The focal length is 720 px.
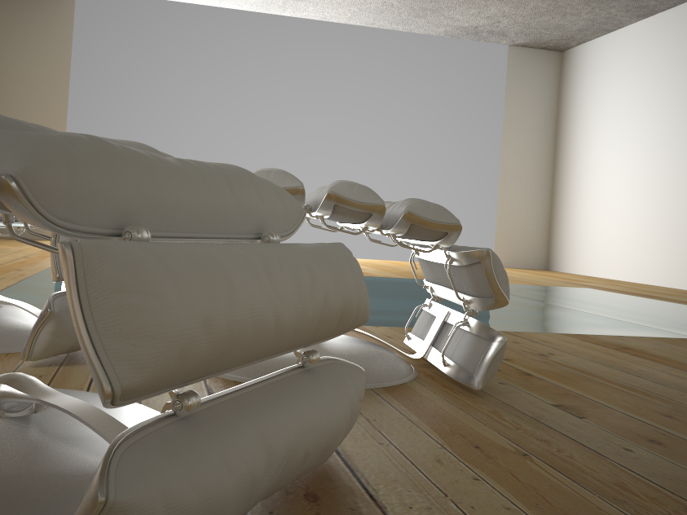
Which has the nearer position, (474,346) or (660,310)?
(474,346)

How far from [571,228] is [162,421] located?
7.60m

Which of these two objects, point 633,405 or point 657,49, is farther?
point 657,49

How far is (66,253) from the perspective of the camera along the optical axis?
518mm

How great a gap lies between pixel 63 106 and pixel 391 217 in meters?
6.12

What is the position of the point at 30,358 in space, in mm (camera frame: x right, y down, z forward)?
(-622, 202, 1425)

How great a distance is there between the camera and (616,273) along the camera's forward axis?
6994 millimetres

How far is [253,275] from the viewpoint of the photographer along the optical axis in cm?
68

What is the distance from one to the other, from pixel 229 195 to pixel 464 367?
821 mm

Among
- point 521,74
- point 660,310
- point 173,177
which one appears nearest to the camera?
point 173,177

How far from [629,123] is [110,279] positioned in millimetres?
7102

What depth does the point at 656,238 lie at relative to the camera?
21.2 ft

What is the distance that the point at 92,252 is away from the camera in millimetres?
529

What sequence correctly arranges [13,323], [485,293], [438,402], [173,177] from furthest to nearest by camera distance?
[13,323] → [485,293] → [438,402] → [173,177]

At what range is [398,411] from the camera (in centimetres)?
131

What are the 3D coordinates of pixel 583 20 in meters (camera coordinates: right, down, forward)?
(2.29, -2.26, 6.90)

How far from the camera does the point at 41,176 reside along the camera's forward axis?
1.86ft

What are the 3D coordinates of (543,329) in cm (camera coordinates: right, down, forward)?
(73, 26, 268)

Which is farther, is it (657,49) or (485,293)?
(657,49)

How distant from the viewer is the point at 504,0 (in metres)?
6.43

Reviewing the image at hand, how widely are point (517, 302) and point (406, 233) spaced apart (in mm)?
2340

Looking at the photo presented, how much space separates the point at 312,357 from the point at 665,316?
3094 mm

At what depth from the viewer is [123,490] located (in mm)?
529
